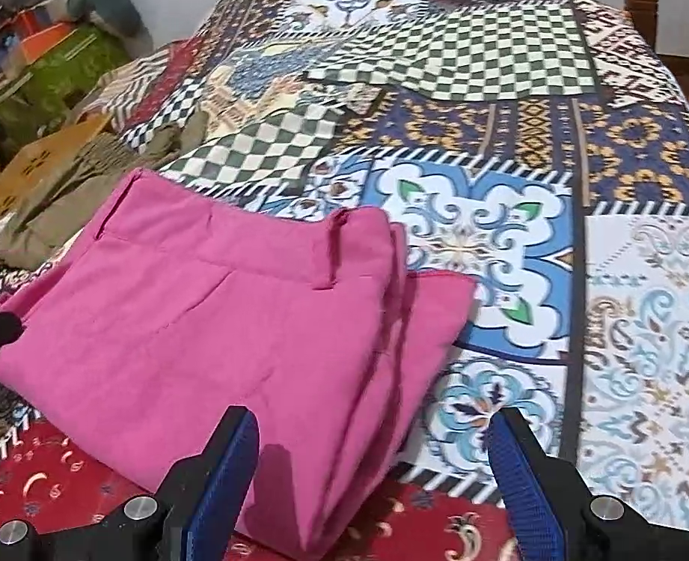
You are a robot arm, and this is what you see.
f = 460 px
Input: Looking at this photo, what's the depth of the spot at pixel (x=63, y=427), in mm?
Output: 170 millimetres
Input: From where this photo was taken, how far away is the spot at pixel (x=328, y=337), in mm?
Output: 180 millimetres
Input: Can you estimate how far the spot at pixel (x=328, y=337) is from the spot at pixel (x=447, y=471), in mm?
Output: 72 millimetres
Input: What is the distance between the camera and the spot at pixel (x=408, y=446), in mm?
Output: 181 millimetres
